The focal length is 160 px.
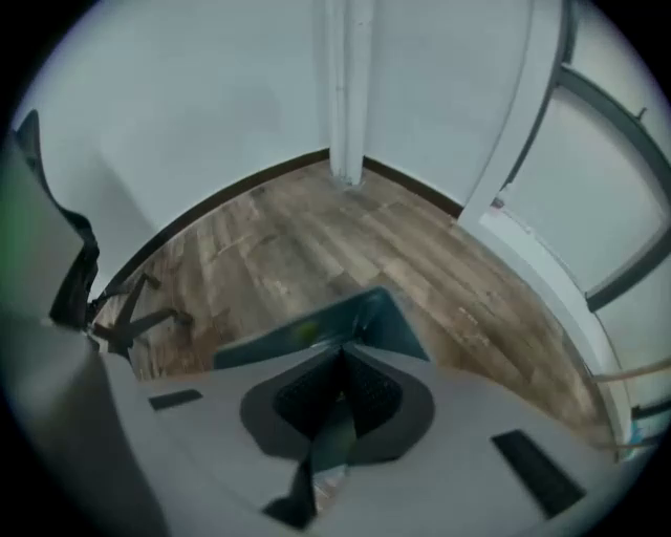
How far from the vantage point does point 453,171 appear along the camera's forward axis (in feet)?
1.864

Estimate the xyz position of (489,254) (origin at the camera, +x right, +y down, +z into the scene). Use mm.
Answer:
(674, -52, 569)

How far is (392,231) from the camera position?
64.4 cm

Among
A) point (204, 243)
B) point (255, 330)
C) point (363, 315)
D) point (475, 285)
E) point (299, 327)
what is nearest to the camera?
point (299, 327)

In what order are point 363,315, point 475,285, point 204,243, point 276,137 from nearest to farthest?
point 363,315
point 475,285
point 204,243
point 276,137

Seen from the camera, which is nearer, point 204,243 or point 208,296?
point 208,296

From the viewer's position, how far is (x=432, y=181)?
0.685 meters

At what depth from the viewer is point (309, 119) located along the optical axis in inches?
31.32

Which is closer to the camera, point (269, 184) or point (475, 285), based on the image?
point (475, 285)

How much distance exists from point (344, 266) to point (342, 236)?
0.146 metres

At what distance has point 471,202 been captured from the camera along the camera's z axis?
0.564m

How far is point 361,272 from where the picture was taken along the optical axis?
1.766 feet

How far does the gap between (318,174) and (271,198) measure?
35.4 centimetres

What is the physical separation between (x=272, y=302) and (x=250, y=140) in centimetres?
92.0

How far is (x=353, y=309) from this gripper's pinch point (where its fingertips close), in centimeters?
12.8

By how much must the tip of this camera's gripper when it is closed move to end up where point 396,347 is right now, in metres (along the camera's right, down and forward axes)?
(0.091, 0.071, 0.111)

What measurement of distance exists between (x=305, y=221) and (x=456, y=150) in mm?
741

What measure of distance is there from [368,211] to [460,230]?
460 millimetres

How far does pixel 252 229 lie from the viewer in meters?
0.681

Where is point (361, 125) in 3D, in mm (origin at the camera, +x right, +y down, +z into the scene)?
(89, -641, 582)

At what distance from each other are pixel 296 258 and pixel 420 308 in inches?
18.23

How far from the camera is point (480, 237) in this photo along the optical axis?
0.602 metres

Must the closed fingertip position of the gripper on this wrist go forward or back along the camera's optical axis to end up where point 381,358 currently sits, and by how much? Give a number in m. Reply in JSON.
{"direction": "back", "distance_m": 0.025}

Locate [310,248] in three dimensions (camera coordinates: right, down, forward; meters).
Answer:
(-0.119, -0.068, 0.603)

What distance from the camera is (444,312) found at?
1.460 feet

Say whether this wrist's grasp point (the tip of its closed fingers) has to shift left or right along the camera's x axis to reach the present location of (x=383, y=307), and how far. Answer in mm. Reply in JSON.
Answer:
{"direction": "right", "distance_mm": 68}
